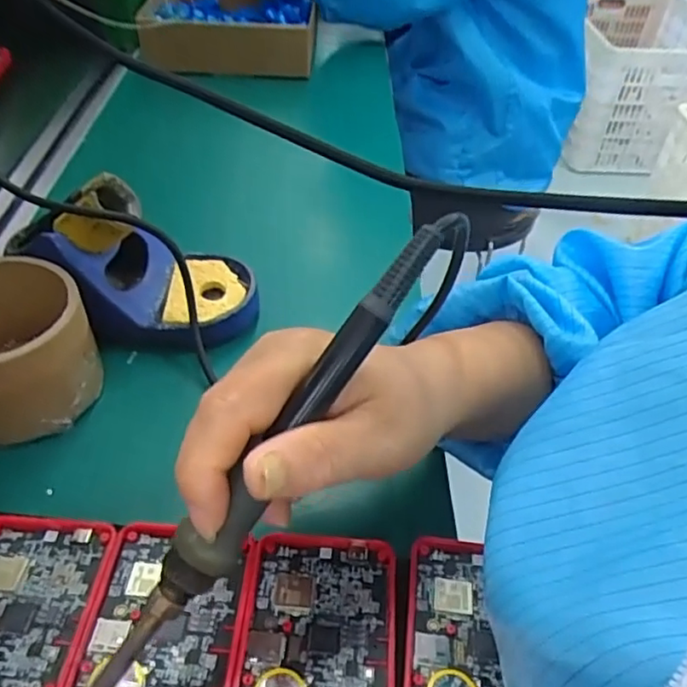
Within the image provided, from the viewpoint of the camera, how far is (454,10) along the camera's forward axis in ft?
2.546

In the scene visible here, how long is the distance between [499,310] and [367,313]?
0.461 feet

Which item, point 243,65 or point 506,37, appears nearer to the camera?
point 243,65

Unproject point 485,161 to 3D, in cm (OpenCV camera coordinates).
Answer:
(20.7, -26.5, 88.5)

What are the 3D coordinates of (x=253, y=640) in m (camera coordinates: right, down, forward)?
(-0.036, 0.120, 0.249)

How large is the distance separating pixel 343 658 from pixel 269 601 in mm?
38

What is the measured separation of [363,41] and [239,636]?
2.461 ft

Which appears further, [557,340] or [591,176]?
[591,176]

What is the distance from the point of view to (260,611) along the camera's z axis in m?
0.258

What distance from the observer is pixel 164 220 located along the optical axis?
2.634 ft

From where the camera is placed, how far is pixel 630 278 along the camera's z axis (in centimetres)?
30.8

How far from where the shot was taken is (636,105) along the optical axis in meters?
1.917

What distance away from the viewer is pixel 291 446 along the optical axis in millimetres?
193

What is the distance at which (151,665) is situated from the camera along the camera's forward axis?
24.1cm

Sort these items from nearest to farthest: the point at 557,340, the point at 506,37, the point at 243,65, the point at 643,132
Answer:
1. the point at 557,340
2. the point at 243,65
3. the point at 506,37
4. the point at 643,132

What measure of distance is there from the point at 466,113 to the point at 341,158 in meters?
0.666

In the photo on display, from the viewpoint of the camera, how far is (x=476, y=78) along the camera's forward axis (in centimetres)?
82.2

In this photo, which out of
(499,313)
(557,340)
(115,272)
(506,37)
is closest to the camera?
(557,340)

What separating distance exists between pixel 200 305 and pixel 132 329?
1.71 inches

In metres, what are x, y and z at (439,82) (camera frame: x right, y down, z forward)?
(0.136, -0.369, 0.859)

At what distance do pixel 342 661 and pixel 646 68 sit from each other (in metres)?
2.086

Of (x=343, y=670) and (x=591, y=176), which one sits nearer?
(x=343, y=670)

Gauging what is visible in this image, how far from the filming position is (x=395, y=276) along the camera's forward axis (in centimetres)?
20.1
